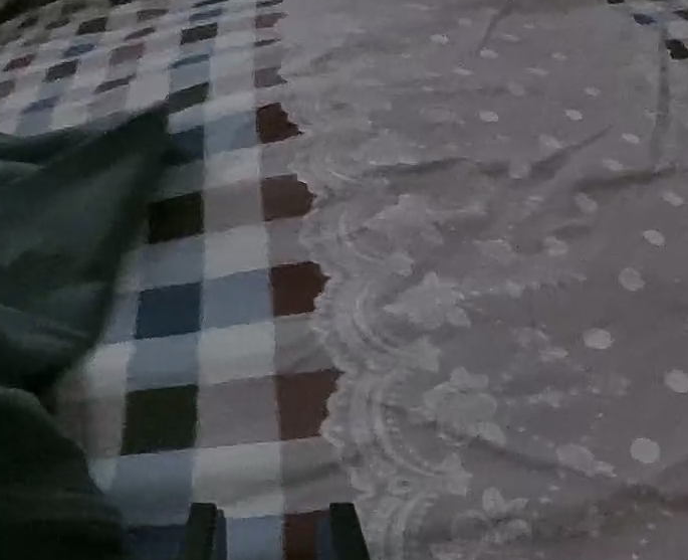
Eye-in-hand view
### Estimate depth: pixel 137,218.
25.1 cm.

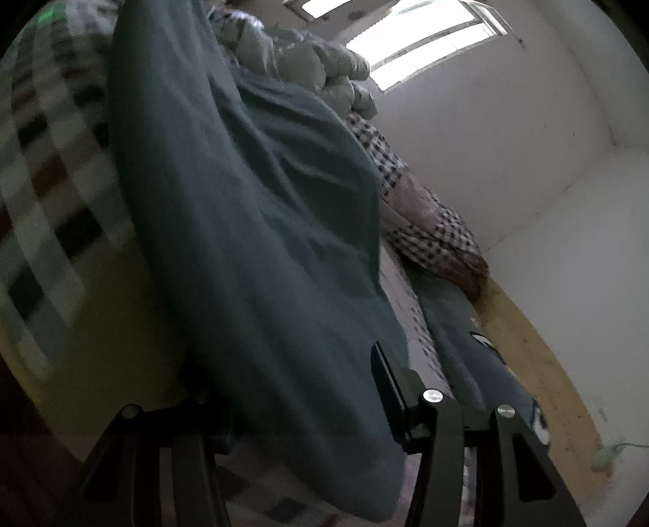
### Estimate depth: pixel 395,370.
9.0 cm.

